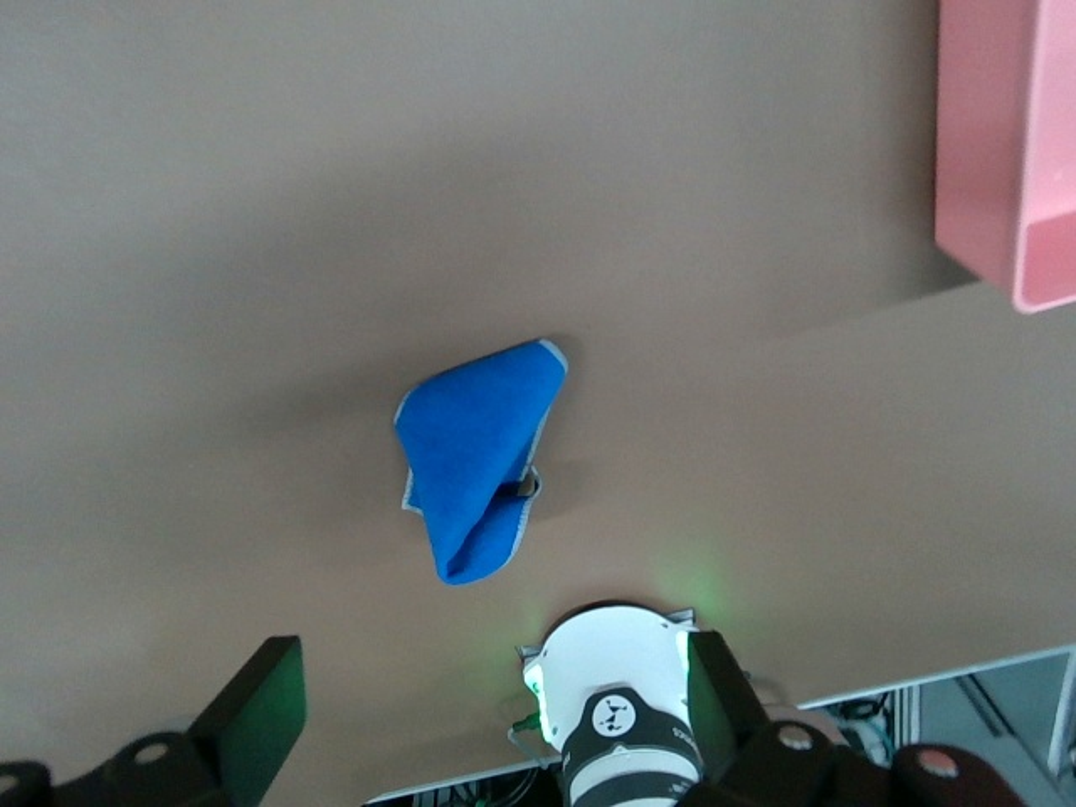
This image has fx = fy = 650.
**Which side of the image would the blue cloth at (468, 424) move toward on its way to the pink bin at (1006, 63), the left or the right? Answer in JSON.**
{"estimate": "right"}

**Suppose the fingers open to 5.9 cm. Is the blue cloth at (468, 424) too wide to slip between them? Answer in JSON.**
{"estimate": true}

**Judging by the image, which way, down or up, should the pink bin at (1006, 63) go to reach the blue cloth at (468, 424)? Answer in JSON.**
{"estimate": "down"}

